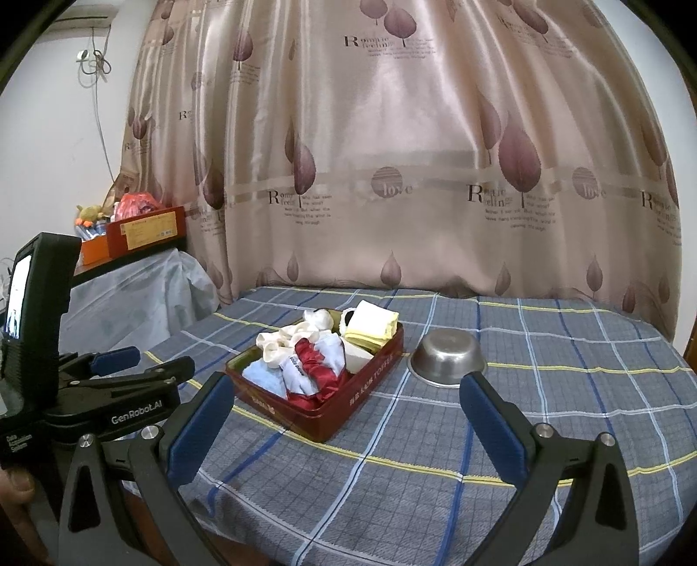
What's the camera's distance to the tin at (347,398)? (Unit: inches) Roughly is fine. 11 in
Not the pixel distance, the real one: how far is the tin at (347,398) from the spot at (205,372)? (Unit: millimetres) 224 mm
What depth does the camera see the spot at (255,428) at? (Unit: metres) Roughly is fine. 0.27 m
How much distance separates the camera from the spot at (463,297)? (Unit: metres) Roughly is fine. 0.57 m
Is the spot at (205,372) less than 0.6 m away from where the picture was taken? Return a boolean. true
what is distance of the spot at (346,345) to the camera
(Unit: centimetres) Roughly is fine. 36 cm
